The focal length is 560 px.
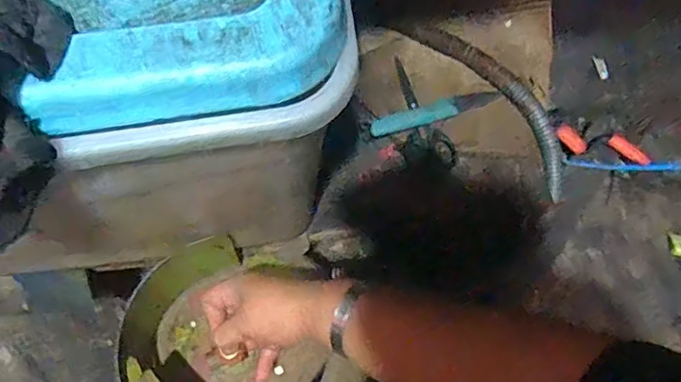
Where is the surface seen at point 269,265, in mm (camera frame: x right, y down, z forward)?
(-77, 81, 607)

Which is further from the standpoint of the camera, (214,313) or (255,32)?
(214,313)

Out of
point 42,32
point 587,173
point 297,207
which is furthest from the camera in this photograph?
point 587,173

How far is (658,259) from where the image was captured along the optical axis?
81.5 cm

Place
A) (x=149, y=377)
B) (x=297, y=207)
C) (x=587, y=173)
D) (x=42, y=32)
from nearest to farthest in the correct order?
1. (x=42, y=32)
2. (x=149, y=377)
3. (x=297, y=207)
4. (x=587, y=173)

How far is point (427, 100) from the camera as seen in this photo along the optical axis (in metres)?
0.661

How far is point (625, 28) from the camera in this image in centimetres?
88.3

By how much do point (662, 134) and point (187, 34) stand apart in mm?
855

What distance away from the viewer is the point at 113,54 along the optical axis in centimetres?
25.8

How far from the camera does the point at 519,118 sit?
2.138 feet

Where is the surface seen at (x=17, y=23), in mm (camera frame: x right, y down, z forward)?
(-145, -75, 251)

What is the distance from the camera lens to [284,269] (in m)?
0.612

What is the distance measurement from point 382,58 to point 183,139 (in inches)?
17.24

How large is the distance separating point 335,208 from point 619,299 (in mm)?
461

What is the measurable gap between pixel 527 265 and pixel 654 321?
0.956 ft

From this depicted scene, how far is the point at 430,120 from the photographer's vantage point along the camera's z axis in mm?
636

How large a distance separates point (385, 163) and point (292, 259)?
0.150 m

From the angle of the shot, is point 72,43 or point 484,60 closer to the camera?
point 72,43

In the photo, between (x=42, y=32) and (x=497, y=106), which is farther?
(x=497, y=106)

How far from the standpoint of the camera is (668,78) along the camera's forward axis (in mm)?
887

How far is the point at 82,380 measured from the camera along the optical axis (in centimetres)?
74.1

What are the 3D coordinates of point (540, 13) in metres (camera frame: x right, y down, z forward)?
(0.239, -0.212, 0.670)

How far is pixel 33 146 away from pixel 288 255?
1.215 ft
